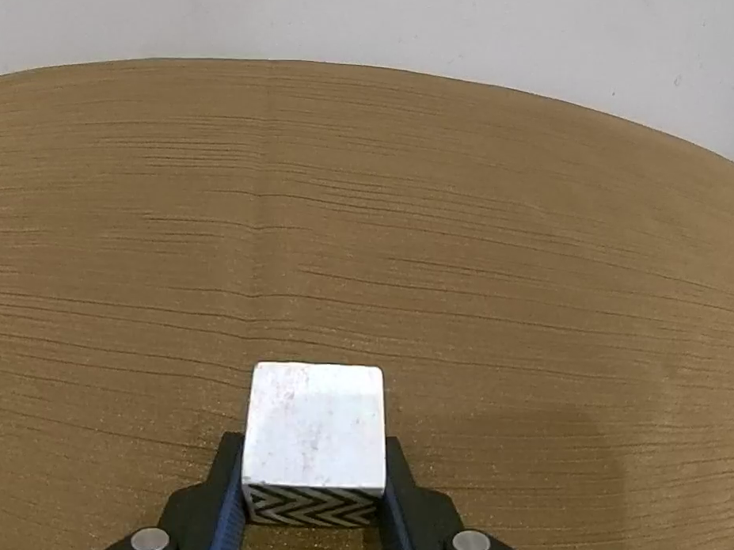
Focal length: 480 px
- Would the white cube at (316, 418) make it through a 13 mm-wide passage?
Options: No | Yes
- No
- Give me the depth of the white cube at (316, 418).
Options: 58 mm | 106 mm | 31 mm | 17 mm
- 106 mm
